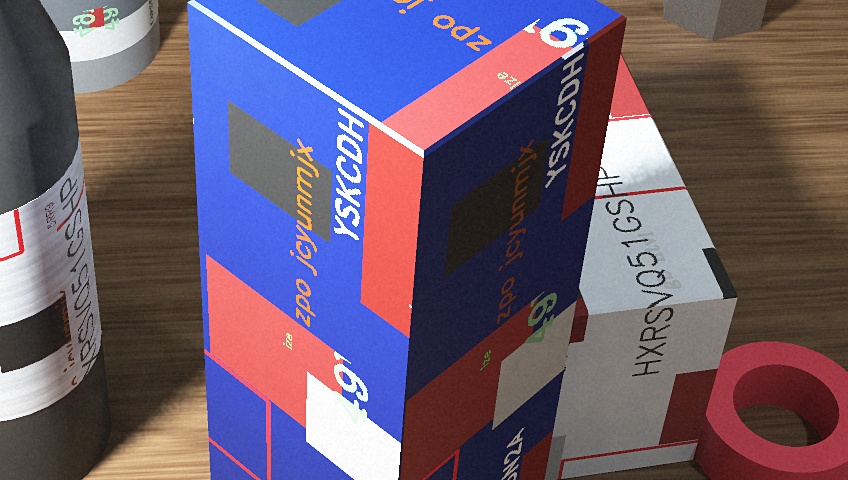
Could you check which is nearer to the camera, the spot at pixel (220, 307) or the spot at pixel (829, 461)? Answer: The spot at pixel (220, 307) is nearer the lens.
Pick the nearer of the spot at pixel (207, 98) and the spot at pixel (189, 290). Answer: The spot at pixel (207, 98).
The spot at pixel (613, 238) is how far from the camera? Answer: The camera is 0.474 m from the spot at pixel (613, 238).
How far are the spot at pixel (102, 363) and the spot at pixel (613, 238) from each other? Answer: About 0.151 m apart.
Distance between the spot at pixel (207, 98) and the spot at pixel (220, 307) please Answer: I'd say 0.063 m.
